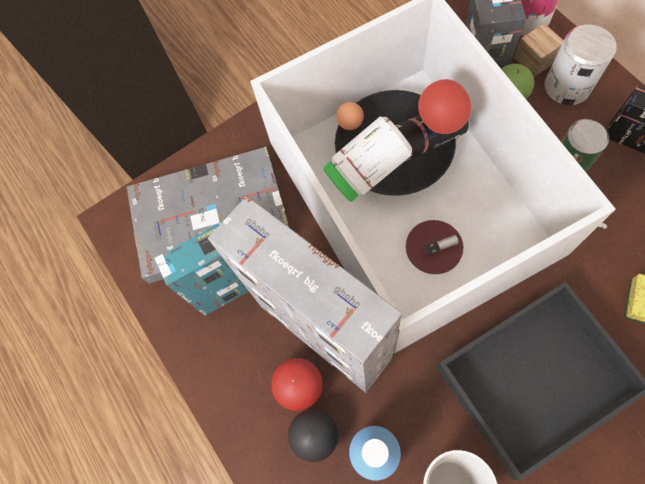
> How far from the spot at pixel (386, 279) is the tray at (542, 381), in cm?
Around 25.6 centimetres
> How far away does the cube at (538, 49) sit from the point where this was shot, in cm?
Around 89.9 centimetres
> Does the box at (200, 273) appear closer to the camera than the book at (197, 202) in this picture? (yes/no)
Yes
